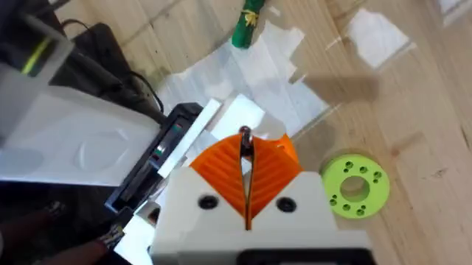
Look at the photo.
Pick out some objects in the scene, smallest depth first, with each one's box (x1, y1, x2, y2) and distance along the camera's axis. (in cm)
green cloth bundle: [232, 0, 265, 49], 35.4 cm
lime green plastic disc: [322, 154, 390, 219], 36.4 cm

